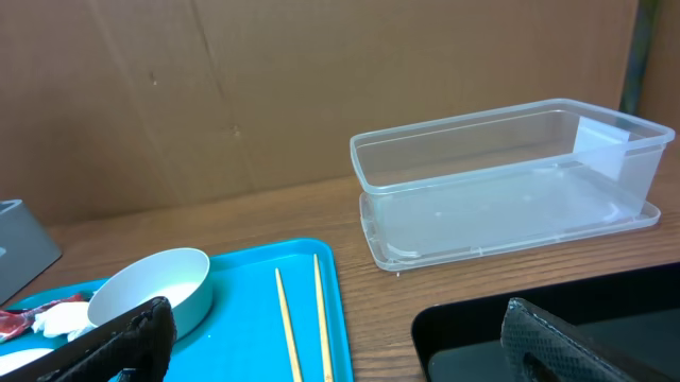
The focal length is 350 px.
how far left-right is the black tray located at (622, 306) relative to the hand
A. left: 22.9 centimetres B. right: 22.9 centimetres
B. right: 22.9 centimetres
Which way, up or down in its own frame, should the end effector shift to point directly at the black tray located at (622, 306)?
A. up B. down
B. down
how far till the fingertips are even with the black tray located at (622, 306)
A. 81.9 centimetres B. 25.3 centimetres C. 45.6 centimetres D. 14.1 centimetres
D. 14.1 centimetres
